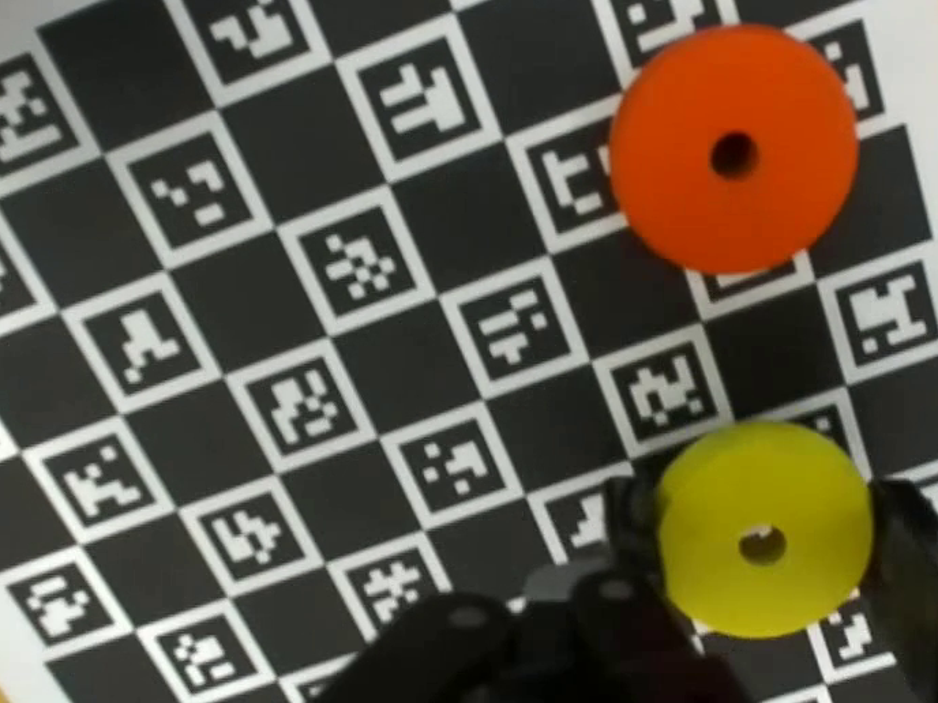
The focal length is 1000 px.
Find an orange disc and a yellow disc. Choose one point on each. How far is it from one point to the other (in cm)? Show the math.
Orange disc: at (736, 116), depth ≈ 14.8 cm
Yellow disc: at (761, 493), depth ≈ 15.9 cm
Offset in the image plane ≈ 5.7 cm
Depth offset = 15.9 - 14.8 = 1.1 cm
Total distance = √(offset in the image plane² + depth offset²) = √(5.7² + 1.1²) = 5.8 cm
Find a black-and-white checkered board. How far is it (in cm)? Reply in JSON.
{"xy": [228, 334], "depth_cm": 17.0}
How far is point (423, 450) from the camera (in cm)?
17.8
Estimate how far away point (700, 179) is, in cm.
15.1
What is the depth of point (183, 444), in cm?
17.7
